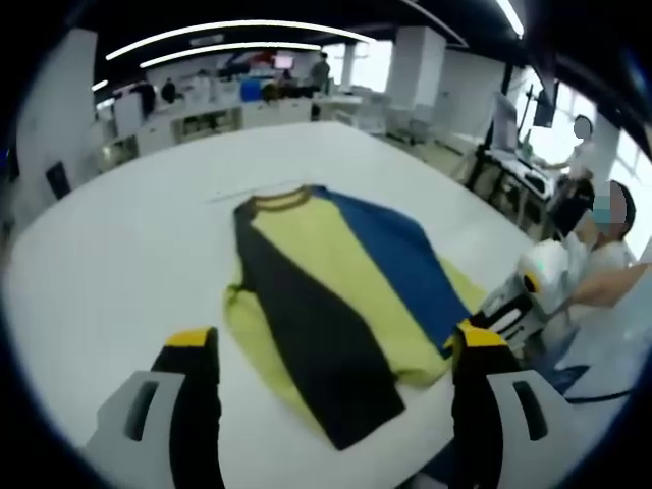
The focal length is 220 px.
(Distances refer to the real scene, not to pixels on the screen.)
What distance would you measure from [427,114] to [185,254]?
4169 millimetres

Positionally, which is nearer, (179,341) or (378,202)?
(179,341)

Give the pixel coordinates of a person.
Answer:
(611,255)

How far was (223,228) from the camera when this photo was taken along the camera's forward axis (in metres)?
0.360

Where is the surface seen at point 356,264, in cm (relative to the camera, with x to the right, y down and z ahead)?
(3.3, 3.8, 32.8)

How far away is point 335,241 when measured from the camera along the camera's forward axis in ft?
1.185

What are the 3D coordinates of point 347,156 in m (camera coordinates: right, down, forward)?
(0.046, -0.278, 0.688)

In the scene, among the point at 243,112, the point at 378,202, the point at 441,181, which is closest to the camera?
the point at 378,202

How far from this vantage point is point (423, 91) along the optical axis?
3.202m

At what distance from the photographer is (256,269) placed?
0.286 meters

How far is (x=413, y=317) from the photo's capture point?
0.266 m

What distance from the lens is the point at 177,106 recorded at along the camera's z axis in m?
1.743

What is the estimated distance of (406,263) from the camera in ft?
1.116

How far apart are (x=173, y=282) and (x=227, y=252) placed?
105mm

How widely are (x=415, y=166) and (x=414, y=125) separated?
294.4 cm

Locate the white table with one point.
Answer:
[102,255]

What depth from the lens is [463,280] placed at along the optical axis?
323 millimetres

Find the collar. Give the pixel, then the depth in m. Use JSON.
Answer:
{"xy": [273, 201], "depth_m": 0.433}

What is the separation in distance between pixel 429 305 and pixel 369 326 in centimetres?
10.9

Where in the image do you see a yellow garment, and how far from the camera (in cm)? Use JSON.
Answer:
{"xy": [306, 265], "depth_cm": 31.4}

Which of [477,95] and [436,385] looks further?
[477,95]
